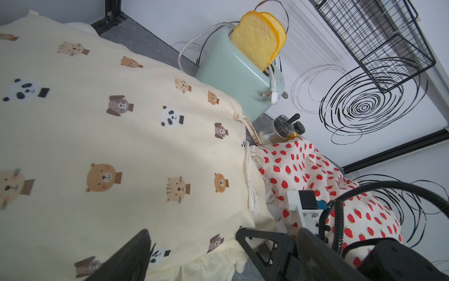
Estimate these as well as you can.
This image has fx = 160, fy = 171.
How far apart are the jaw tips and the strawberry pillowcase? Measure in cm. 38.9 cm
